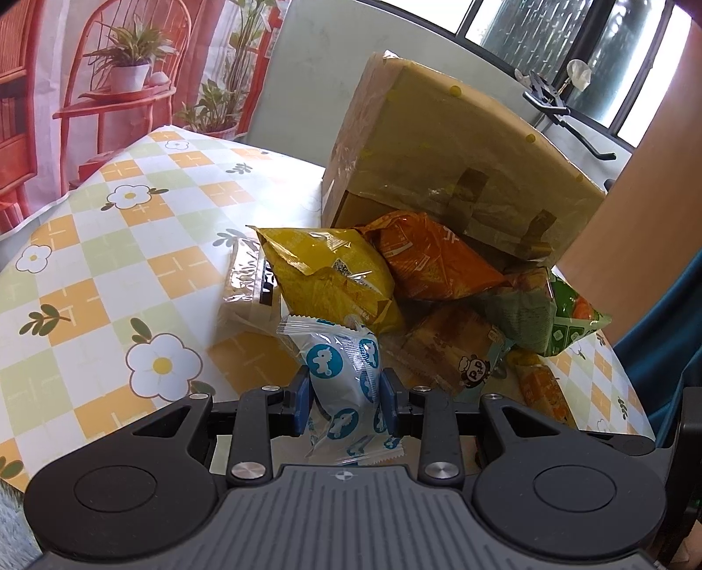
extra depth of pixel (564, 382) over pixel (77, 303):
6 inches
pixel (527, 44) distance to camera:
48 inches
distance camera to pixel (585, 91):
46 inches
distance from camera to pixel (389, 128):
9 inches
